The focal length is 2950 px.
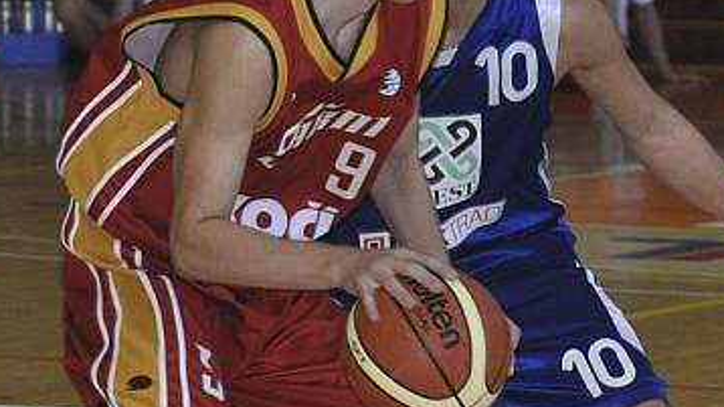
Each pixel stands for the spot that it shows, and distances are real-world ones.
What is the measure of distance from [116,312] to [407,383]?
0.47 m

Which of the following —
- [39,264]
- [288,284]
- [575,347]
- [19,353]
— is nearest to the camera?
[288,284]

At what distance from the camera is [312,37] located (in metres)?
3.87

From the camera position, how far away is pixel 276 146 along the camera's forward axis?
3992 millimetres

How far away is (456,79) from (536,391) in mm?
538

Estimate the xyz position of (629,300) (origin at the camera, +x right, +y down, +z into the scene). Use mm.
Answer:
(834, 302, 9156)

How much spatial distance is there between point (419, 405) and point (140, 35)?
64 centimetres

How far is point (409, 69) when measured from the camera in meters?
4.08

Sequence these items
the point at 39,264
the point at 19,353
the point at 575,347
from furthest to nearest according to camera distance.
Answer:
1. the point at 39,264
2. the point at 19,353
3. the point at 575,347

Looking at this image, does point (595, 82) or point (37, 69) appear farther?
point (37, 69)

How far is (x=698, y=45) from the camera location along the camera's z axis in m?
20.8

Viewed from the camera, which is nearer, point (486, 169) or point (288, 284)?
point (288, 284)

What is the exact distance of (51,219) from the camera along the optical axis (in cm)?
1145

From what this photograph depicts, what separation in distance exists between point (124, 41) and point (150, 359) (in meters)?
0.44

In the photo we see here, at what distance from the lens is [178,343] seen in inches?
158

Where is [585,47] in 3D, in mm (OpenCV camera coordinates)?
(362, -252, 4765)

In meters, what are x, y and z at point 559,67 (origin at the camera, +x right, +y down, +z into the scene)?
(0.32, -0.22, 4.80)

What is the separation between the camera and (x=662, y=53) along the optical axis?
18.8 m

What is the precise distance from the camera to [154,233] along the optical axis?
4.06 m

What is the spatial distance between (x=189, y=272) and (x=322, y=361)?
0.45 m

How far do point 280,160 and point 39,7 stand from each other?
56.0 ft

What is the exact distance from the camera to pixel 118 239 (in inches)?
161

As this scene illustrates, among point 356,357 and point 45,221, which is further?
point 45,221
